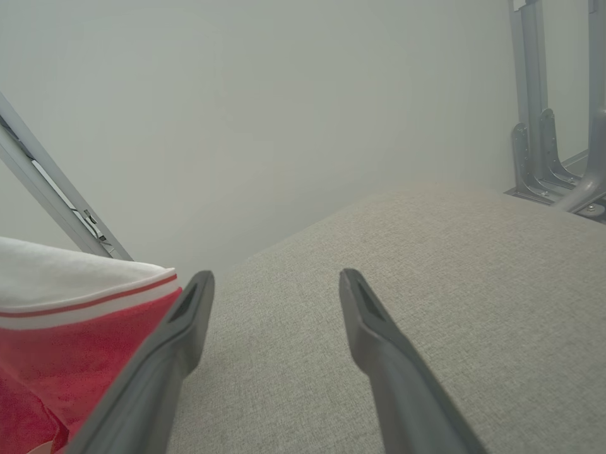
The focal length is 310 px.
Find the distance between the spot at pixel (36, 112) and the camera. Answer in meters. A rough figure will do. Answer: 0.54 m
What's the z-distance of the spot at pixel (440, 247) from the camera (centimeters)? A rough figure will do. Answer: 30 cm
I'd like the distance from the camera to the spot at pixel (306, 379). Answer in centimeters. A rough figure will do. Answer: 22 cm
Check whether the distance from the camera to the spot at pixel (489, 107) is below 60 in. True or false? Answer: true
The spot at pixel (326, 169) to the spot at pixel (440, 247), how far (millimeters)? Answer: 449 mm
